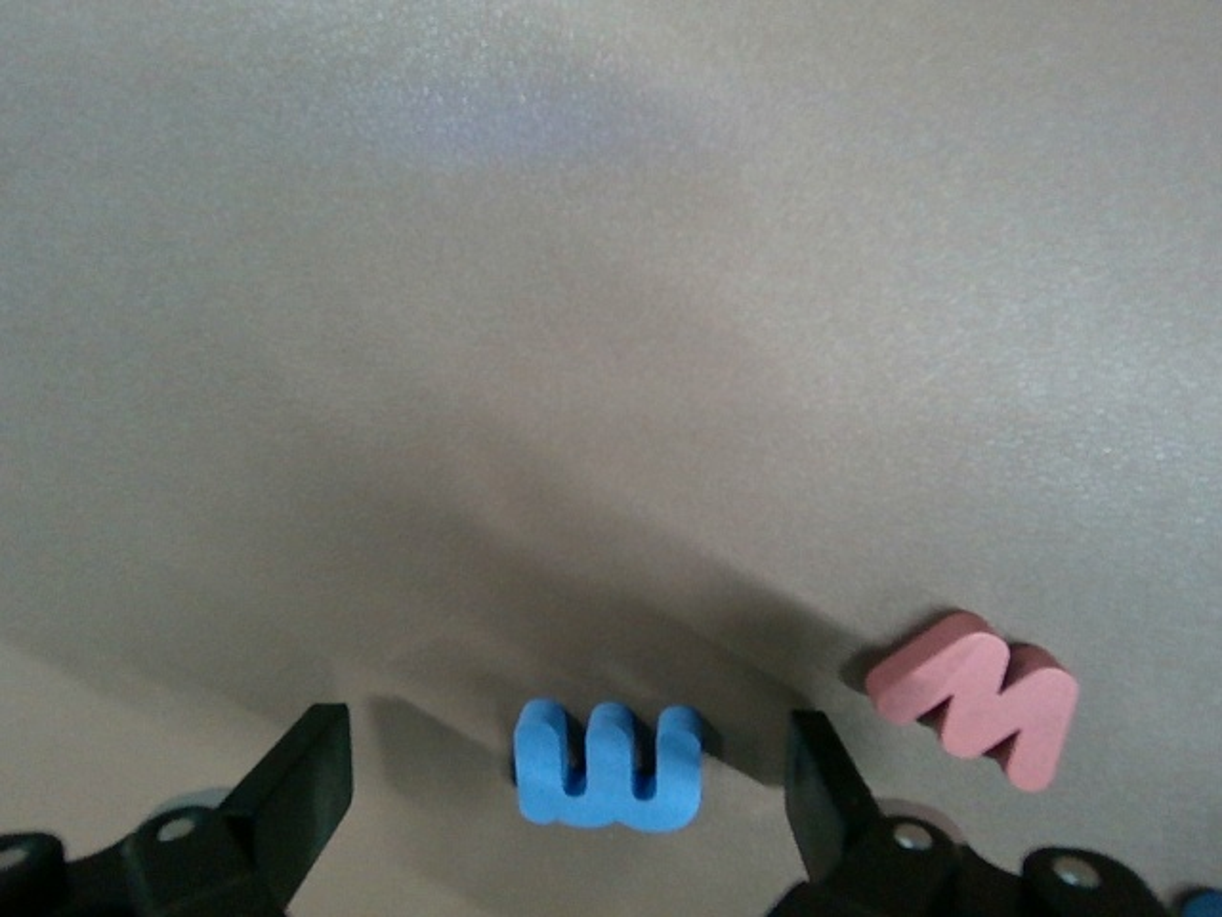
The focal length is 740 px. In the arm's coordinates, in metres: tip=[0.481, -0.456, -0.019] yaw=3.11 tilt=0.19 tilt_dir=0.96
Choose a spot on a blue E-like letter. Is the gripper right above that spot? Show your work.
Blue E-like letter: pixel (608, 767)
Where the gripper would land: (570, 746)
Error right in the image ≈ 0.011 m
Error up in the image ≈ 0.008 m (measured parallel to the ground, though from here the point appears below the landing spot)
Image right, in the arm's axes = (cos(yaw), sin(yaw)) = (cos(3.11), sin(3.11)) = (-1.000, 0.032)
Image up, in the arm's axes = (-sin(yaw), cos(yaw)) = (-0.032, -1.000)
Move = error right * image right + error up * image up = 0.011 * (-1.000, 0.032) + 0.008 * (-0.032, -1.000) = (-0.011, -0.008) m
Target = tip + move = (0.481, -0.456) + (-0.011, -0.008) = (0.470, -0.464) m
Length of the move = sqrt((-0.011)^2 + (-0.008)^2) = 0.014 m
Lined up (within 0.02 m)? 0.014 < 0.02, so yes
